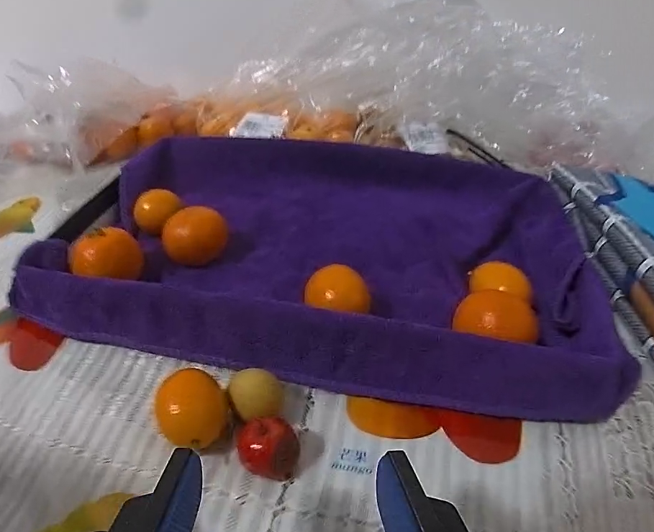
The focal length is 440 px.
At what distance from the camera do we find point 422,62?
1.379 ft

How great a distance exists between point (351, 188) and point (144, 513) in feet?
0.997

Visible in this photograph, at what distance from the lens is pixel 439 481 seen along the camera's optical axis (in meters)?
0.161

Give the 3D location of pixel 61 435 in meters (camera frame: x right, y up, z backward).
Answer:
(-0.123, -0.074, -0.167)

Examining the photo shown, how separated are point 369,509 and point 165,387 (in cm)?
9.5

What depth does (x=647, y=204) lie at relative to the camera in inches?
11.63

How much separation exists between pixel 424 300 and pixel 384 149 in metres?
0.157

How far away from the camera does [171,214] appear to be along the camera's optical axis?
0.284 meters

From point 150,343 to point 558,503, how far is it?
20.5 centimetres

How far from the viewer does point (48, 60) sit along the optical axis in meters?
0.500

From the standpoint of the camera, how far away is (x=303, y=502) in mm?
152

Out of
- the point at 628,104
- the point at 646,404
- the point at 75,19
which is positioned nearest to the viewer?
the point at 646,404

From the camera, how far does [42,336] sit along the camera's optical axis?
8.63 inches

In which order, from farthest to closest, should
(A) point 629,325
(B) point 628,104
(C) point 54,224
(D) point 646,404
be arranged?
(B) point 628,104, (C) point 54,224, (A) point 629,325, (D) point 646,404

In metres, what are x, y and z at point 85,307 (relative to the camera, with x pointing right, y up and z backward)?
(-0.125, -0.018, -0.206)

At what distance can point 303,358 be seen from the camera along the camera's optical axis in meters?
0.191

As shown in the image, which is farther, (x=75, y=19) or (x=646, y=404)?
(x=75, y=19)

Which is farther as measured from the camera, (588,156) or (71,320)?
(588,156)

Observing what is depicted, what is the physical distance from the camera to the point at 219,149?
36.4 cm

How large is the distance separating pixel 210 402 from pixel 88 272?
0.117m

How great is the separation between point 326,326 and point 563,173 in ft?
0.784

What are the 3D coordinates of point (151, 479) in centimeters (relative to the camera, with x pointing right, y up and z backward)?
(-7.1, -8.5, -15.4)

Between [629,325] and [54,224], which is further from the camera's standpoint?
[54,224]
